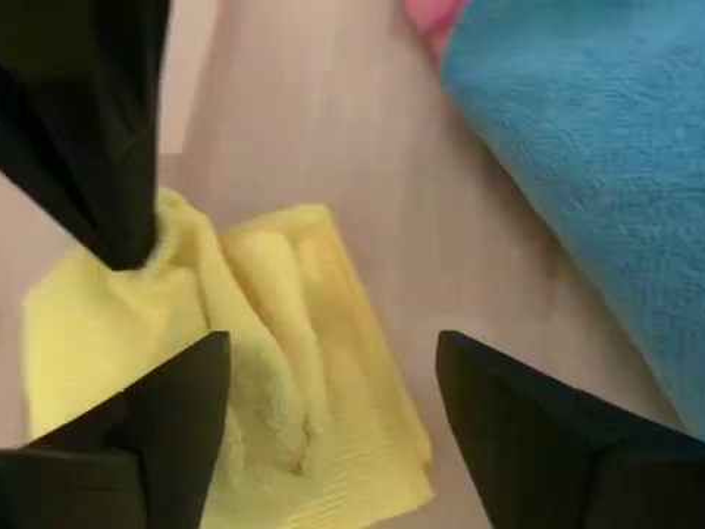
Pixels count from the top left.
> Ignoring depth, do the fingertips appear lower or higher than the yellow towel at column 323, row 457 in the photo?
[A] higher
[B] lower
A
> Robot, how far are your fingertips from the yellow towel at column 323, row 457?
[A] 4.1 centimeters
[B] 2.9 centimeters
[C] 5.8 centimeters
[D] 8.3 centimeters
B
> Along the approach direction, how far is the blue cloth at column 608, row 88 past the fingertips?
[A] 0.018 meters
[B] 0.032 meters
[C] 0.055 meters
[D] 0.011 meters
B
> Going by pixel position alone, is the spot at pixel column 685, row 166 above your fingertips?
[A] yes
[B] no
A
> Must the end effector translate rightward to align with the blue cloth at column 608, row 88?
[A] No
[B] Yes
B
